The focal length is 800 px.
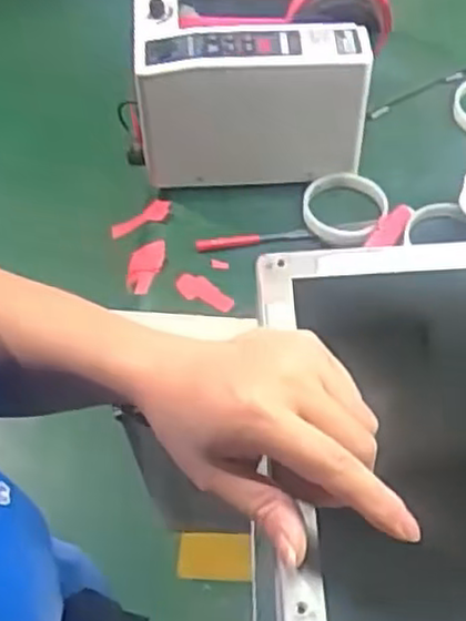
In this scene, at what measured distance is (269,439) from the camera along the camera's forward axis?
295 millimetres

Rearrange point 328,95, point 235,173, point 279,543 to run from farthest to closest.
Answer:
point 235,173
point 328,95
point 279,543

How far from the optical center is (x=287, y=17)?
2.503 feet

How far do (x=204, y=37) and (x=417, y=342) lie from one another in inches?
16.10

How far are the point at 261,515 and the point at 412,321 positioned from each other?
17.1cm

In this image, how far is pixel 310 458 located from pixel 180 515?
0.738 metres

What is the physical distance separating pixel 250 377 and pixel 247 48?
1.602ft

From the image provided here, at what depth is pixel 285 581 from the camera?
300mm

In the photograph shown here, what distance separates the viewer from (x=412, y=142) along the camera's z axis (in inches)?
34.36

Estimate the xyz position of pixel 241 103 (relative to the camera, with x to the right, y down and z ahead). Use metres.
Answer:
(0.009, -0.194, 0.778)

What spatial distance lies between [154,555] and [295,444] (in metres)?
1.266

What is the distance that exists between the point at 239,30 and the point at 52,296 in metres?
0.411

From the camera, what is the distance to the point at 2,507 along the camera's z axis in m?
0.319

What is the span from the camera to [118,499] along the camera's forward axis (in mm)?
1531

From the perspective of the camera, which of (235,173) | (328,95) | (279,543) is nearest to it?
(279,543)

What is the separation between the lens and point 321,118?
77.2cm

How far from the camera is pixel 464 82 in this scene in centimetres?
89.5

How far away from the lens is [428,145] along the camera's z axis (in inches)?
34.17

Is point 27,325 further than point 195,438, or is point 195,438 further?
point 27,325

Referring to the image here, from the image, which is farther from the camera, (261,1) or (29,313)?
(261,1)

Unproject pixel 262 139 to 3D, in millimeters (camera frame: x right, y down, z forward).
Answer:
(30, -167, 807)

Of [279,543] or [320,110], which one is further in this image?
[320,110]

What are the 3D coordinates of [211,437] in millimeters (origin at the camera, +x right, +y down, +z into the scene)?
(-8, 49, 307)
